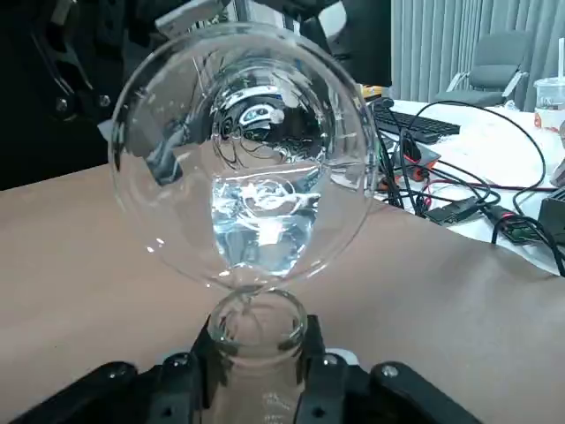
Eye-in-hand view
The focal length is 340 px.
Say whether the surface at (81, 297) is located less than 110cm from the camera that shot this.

Yes

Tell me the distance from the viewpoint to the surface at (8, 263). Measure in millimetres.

Approx. 574mm

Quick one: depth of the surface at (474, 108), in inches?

Approx. 40.7in

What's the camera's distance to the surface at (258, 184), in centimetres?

Approx. 19.9cm

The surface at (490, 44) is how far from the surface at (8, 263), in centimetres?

Approx. 392.6cm

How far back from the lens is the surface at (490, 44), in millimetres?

Approx. 3186mm

